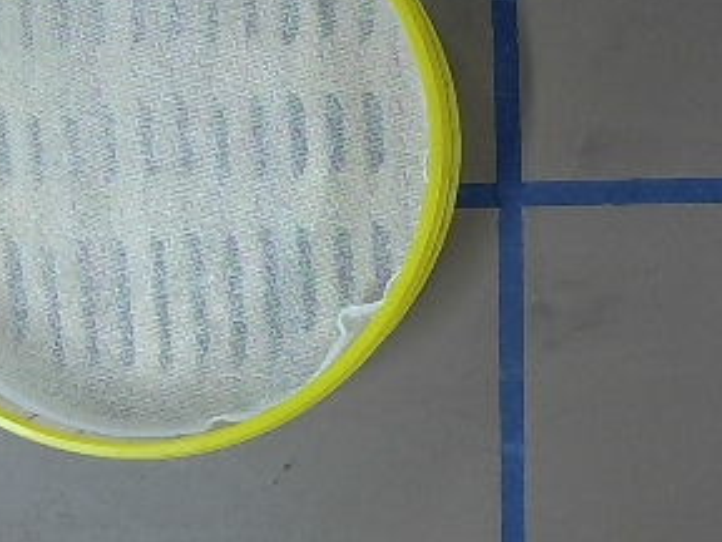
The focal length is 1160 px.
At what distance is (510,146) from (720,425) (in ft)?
0.467

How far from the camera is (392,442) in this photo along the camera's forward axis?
1.561 ft

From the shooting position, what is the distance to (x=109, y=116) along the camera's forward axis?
44.4 cm

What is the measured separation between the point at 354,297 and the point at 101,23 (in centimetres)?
13.7

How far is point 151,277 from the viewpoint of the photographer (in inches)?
17.67

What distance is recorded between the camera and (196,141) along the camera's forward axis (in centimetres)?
44.2

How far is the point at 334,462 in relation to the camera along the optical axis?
0.479 m

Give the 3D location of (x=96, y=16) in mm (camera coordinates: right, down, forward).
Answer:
(-96, -93, 438)

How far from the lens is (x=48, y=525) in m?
0.496

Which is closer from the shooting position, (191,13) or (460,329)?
(191,13)

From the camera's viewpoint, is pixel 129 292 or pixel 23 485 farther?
pixel 23 485

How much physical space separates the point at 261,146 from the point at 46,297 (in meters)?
0.100

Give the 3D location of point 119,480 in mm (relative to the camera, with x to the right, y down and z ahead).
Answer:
(-98, 86, 490)

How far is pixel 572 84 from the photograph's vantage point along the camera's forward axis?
450 millimetres

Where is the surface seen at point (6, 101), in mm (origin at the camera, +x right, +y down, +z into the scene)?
(-130, -63, 445)

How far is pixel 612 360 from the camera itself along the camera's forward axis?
46.2cm

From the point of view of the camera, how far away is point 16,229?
1.481 ft

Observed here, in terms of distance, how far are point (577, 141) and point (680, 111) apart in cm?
4.2

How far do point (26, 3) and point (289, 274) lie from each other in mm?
137

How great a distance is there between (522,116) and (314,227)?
0.306 ft

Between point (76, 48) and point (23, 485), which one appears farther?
point (23, 485)
